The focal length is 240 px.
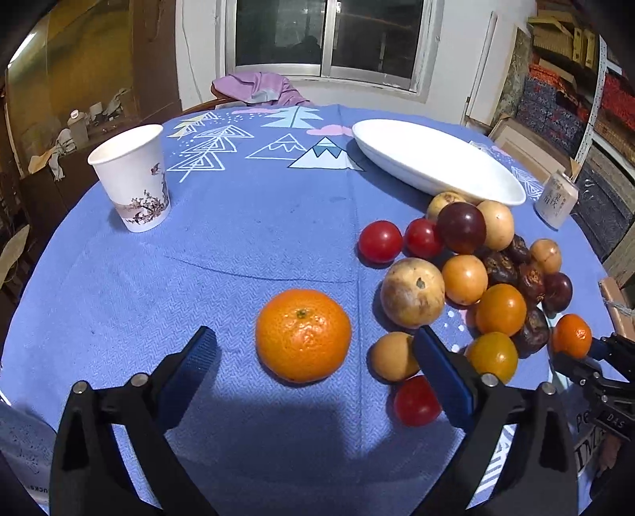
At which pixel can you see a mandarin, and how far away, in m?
(303, 334), 0.100 m

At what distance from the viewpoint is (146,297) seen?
14.1cm

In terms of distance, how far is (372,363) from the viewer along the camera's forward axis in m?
0.120

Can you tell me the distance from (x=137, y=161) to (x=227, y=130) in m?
0.249

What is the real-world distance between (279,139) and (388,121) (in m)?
0.181

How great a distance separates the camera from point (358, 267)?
6.85 inches

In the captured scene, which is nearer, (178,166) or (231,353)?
(231,353)

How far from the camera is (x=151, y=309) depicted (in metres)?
0.136

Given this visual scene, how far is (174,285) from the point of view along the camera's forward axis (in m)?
0.151

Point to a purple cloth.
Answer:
(257, 87)

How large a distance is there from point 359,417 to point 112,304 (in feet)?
0.591

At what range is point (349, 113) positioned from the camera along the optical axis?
1.393 ft

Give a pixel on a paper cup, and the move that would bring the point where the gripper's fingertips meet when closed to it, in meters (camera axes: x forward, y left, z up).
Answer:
[133, 176], offset (0.014, 0.141, 0.101)

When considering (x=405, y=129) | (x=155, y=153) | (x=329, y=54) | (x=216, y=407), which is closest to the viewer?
(x=216, y=407)

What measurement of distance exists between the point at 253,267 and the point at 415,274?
108 mm

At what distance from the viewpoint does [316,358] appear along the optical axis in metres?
0.098

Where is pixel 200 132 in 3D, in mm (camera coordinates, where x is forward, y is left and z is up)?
(339, 191, 217)

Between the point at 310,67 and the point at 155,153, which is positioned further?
the point at 310,67

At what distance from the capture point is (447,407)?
6.9cm

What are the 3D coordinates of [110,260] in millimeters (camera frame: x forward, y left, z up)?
(158, 176, 1)
